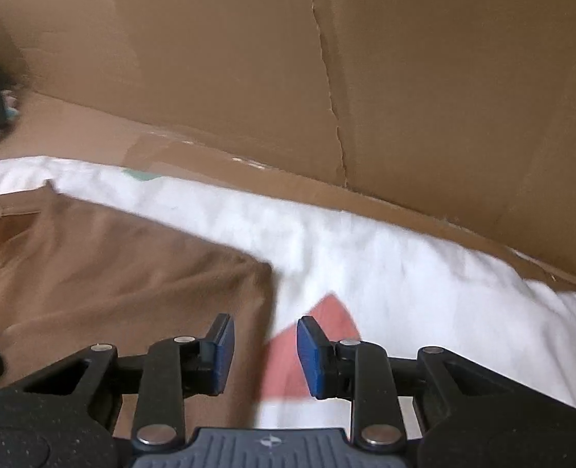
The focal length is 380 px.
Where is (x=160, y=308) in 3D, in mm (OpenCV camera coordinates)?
(-82, 48, 234)

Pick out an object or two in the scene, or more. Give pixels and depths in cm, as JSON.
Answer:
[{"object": "white sheet", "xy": [405, 275], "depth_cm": 22.5}]

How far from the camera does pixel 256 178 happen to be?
307 mm

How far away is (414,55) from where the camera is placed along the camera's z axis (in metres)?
0.154

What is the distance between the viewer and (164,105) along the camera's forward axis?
32.7cm

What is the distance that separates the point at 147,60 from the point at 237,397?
27.0 centimetres

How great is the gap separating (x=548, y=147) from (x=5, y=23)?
59.8 cm

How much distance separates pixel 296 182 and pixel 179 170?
0.108 metres

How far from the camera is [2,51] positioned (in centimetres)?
41.5

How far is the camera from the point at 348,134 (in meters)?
0.229

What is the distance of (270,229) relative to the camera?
0.264m

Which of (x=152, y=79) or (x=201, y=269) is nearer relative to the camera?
(x=201, y=269)

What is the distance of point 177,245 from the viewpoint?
25.8 centimetres

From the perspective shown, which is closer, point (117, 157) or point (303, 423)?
point (303, 423)

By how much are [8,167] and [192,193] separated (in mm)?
253

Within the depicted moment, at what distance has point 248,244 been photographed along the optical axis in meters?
0.259

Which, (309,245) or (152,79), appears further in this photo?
(152,79)

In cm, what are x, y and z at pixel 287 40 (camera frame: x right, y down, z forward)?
(0.0, -10.9, 19.6)
